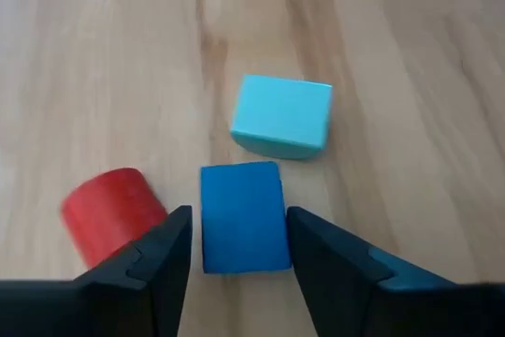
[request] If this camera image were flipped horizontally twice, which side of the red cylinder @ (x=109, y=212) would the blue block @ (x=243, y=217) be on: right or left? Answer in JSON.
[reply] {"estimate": "right"}
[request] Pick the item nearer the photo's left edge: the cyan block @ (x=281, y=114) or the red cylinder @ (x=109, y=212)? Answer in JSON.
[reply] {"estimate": "the red cylinder"}
